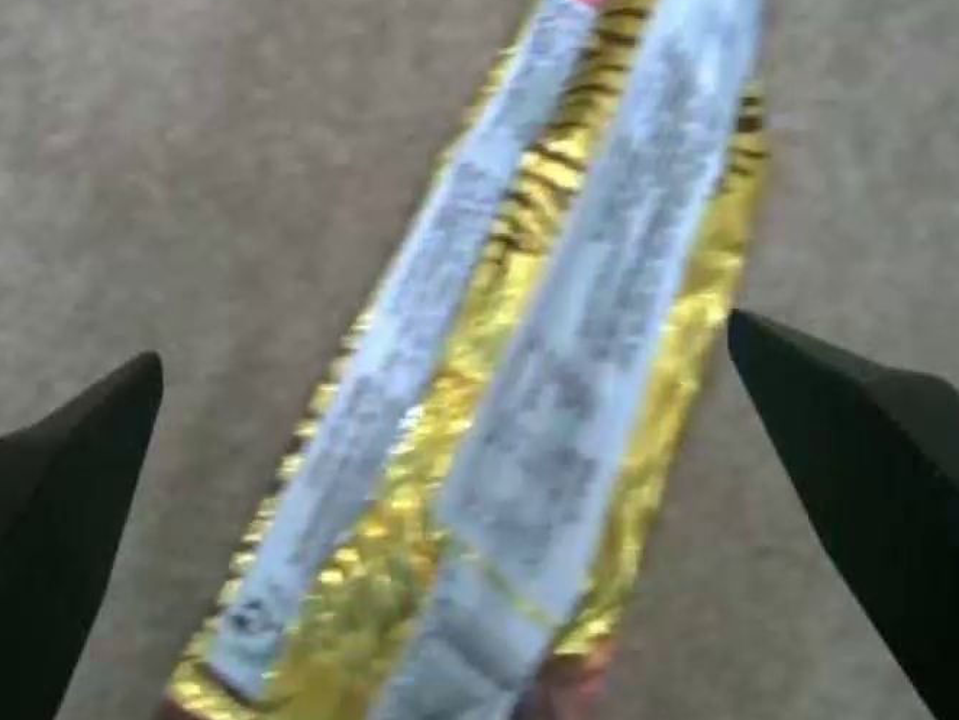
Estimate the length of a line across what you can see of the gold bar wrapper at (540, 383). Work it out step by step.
Actual size ≈ 7.1 cm
Edges: (370, 297), (673, 451)
Size in the image = √((673 - 370)² + (451 - 297)²) = 340 px
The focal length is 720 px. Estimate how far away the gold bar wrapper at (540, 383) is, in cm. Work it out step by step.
Depth = focal length × actual size / size in the image = 720 × 7.1 / 340 = 15.0 cm
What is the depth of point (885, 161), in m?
0.182
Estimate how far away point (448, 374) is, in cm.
14.9
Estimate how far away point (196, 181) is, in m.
0.163
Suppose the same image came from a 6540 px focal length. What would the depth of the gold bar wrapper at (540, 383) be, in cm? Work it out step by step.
Depth = focal length × actual size / size in the image = 6540 × 7.1 / 340 = 136.6 cm
